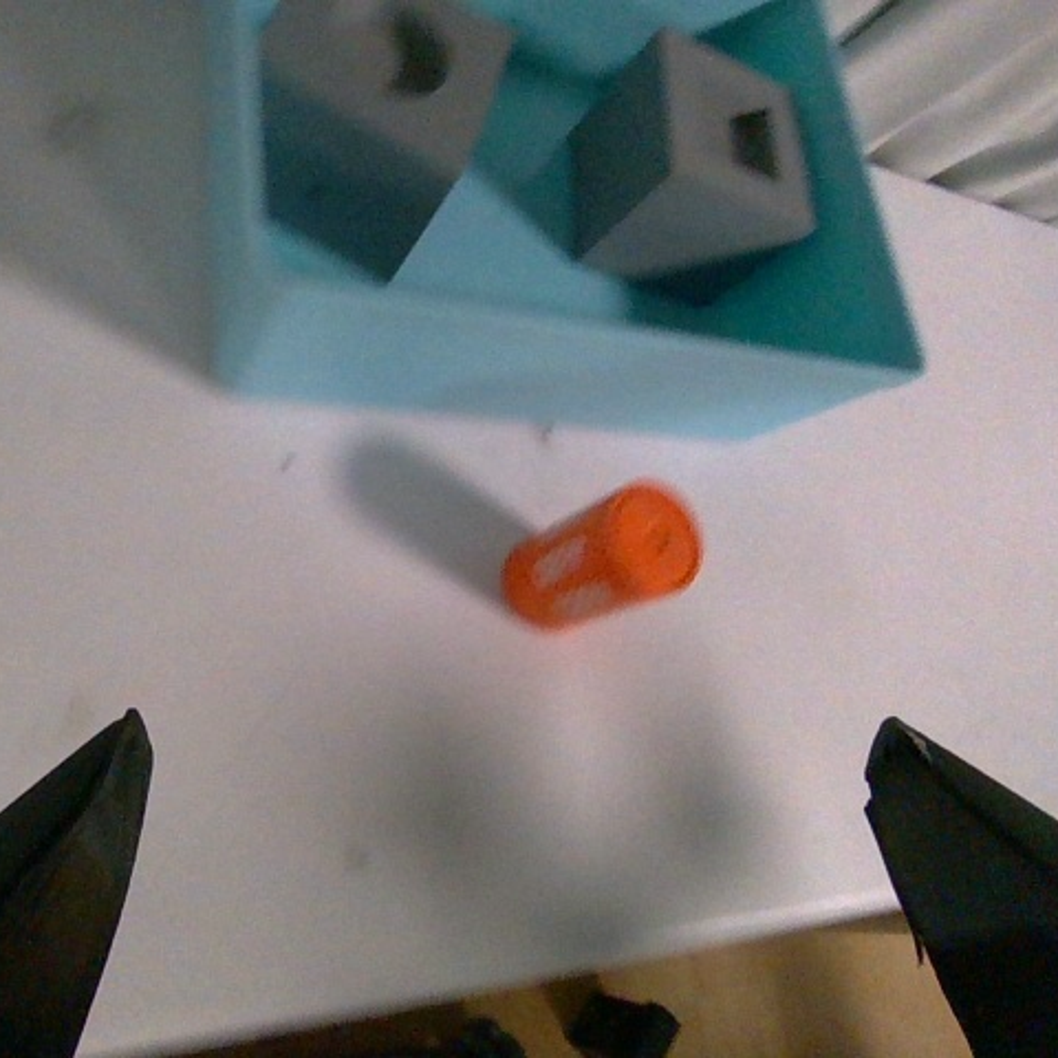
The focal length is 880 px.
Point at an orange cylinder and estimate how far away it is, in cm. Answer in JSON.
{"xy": [629, 549], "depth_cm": 33.1}
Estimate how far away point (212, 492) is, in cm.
35.1
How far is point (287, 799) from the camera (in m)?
0.331
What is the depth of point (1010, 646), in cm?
54.5
